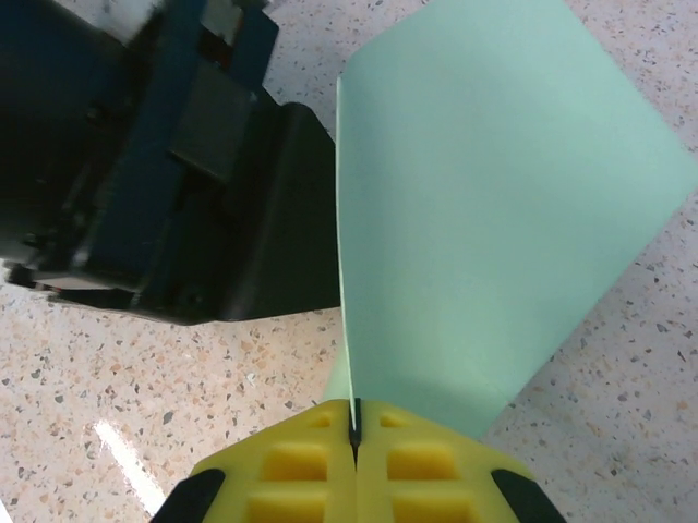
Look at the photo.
Which is closer: the surface at (83, 266), the surface at (263, 78)?
=> Should be the surface at (83, 266).
How far into the scene is the surface at (618, 503), counting from the camera?
=> Around 14.8 centimetres.
Distance, the surface at (45, 46) to the surface at (83, 266)?
=> They're about 4.5 centimetres apart.
In this image, which is closer: the surface at (83, 296) or the surface at (671, 394)?
=> The surface at (83, 296).
